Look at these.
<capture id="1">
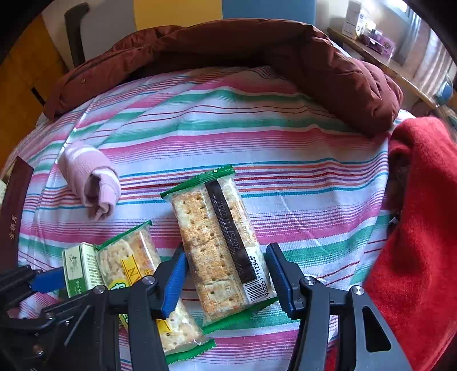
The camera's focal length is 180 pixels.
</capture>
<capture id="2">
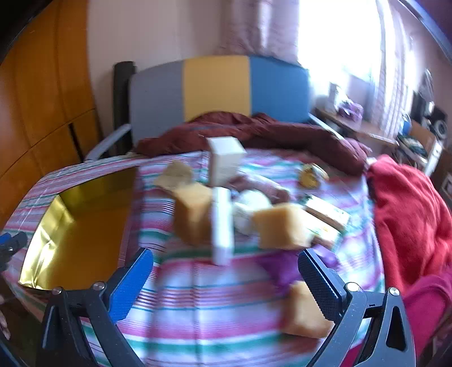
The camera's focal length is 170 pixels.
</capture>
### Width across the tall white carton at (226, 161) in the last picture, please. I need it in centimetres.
about 5.7 centimeters

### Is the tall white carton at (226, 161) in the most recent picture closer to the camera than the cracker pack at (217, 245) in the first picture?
no

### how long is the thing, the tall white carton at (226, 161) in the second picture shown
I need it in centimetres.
about 8.3 centimeters

